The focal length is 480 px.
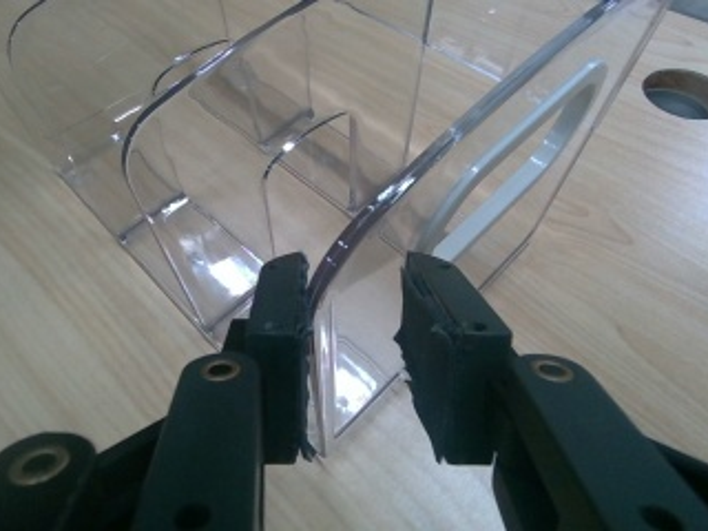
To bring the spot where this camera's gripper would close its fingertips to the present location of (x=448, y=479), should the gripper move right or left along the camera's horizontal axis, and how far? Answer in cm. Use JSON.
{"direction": "right", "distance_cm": 3.8}

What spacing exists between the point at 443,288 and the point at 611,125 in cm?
27.6

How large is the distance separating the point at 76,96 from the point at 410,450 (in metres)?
0.32

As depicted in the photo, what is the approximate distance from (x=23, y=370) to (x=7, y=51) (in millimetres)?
281

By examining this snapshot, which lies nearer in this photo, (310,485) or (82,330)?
(310,485)

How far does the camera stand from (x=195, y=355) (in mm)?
221

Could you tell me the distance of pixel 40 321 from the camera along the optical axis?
228mm

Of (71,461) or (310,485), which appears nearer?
(71,461)

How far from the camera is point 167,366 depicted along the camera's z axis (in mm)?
217

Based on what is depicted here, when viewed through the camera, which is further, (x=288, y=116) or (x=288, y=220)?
(x=288, y=116)

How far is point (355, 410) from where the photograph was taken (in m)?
0.21

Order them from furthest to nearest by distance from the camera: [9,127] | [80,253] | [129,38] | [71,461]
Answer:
[129,38] > [9,127] > [80,253] > [71,461]

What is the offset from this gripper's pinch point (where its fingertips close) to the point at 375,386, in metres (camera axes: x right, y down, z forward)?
(0.010, 0.047, 0.100)

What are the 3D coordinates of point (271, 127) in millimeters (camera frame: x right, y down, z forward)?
(-54, -89, 306)

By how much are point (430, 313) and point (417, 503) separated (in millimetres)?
137

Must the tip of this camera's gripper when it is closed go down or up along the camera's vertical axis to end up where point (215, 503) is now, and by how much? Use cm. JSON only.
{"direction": "down", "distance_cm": 1.8}

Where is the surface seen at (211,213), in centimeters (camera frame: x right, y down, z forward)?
(-8.1, -2.9, 26.6)

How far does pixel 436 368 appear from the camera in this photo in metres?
0.08

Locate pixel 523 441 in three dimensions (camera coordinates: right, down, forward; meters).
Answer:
(0.023, 0.024, 0.067)

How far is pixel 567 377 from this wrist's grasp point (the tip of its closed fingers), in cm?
5.2

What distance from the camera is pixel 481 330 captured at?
7.6 cm

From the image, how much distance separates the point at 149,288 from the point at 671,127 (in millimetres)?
319

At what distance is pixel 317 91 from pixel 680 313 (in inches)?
9.52

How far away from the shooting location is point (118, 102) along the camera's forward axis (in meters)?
0.32

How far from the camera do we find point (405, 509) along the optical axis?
189 millimetres

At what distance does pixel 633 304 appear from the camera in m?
0.24

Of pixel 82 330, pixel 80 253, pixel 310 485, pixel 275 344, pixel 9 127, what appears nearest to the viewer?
pixel 275 344
